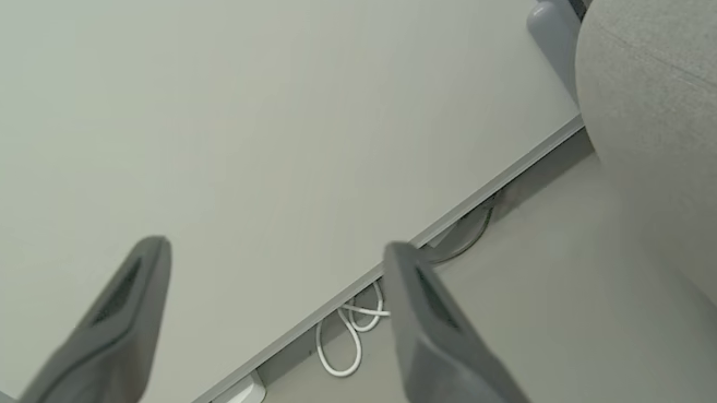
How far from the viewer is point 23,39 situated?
0.562 metres

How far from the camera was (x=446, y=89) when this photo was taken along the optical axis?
699 millimetres

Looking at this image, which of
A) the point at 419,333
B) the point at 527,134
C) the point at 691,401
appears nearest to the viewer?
the point at 419,333

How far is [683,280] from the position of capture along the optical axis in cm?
60.2

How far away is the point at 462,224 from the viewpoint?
0.882m

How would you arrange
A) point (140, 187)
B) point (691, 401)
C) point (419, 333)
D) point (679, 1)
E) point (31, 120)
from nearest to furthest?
point (419, 333), point (679, 1), point (691, 401), point (31, 120), point (140, 187)

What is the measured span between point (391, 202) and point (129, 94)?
1.222 ft

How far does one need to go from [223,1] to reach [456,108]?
31.9 cm

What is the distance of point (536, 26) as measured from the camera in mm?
682

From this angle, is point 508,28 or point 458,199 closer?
point 508,28

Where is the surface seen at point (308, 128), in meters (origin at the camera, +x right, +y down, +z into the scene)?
(-0.066, -0.093, 0.684)

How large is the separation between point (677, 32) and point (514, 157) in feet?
1.453

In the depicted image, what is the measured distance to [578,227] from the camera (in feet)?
2.419

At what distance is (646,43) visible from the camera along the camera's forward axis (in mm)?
351

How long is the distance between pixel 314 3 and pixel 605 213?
1.473 ft

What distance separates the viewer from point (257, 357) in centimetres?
84.5

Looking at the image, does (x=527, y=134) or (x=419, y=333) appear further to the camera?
(x=527, y=134)

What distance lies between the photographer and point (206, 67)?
2.039 feet

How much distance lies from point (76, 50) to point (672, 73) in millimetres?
567

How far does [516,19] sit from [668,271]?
333 mm

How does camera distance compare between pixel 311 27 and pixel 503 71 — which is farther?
pixel 503 71

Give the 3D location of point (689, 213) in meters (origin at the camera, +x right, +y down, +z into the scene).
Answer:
(0.197, 0.008, 0.348)

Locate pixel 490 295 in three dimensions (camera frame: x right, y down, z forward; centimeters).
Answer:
(17.6, 12.8, 75.3)
